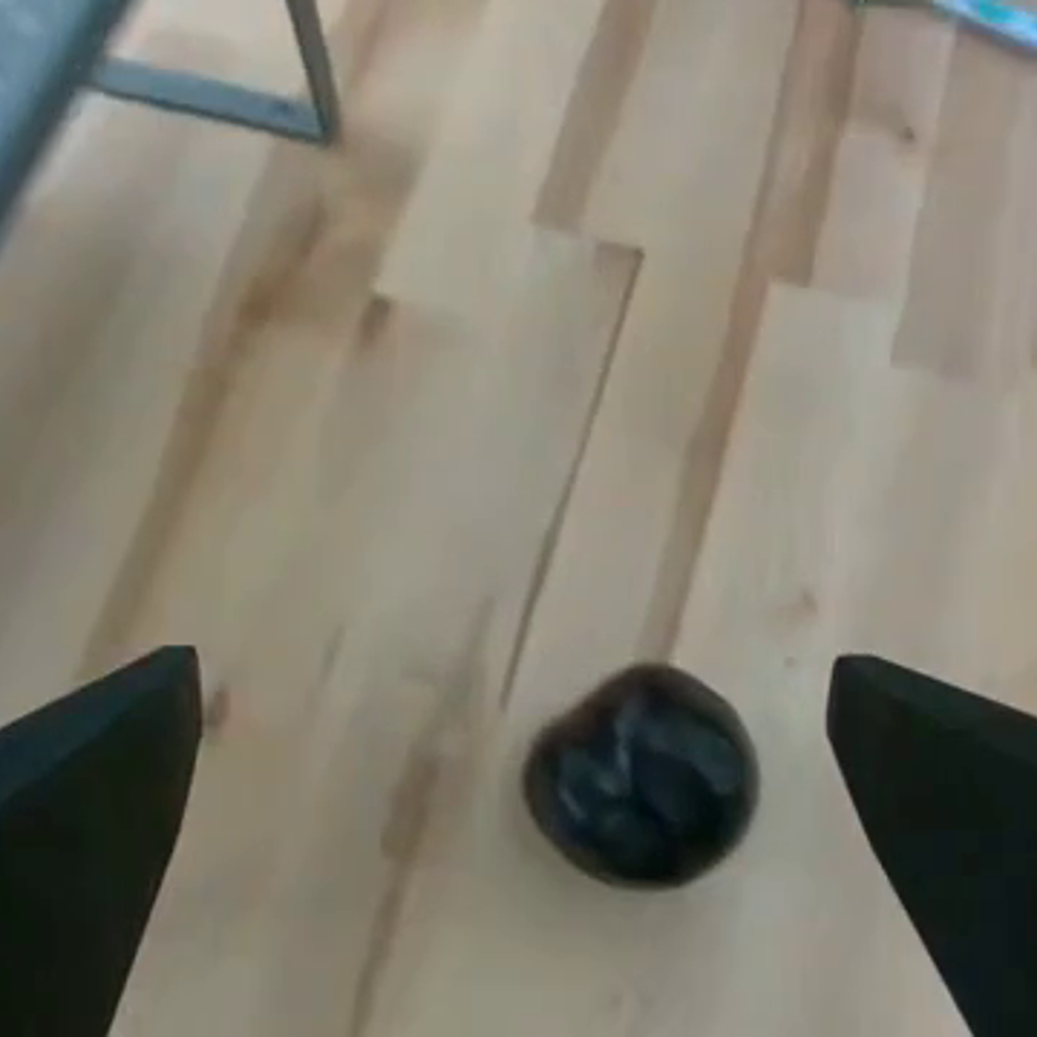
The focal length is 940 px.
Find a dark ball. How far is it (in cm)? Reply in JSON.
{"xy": [640, 776], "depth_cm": 21.7}
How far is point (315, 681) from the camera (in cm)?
28.4
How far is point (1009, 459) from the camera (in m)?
0.292
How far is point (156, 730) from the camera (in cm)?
9.3
